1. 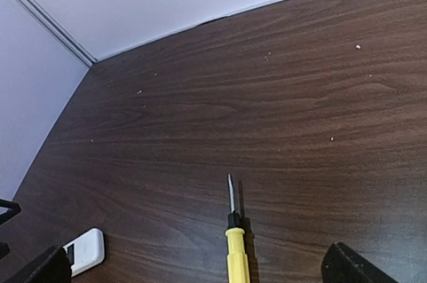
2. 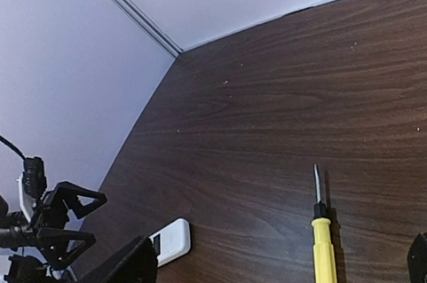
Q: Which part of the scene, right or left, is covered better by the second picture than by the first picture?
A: left
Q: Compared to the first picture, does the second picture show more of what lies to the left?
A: yes
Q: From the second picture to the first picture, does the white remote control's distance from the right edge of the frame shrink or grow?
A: grow
